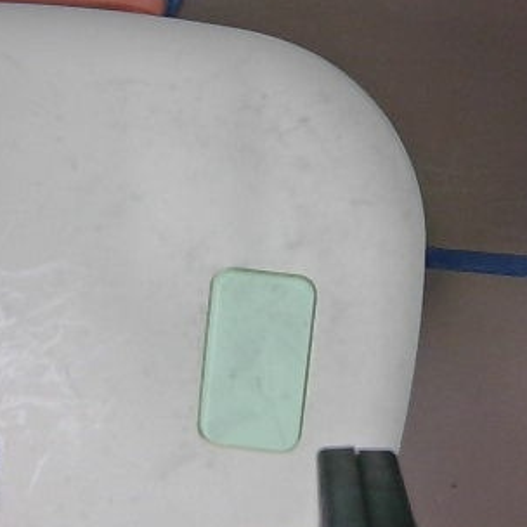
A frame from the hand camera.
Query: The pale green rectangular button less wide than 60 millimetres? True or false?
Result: true
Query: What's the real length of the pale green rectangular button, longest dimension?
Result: 46 millimetres
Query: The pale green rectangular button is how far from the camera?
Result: 196 millimetres
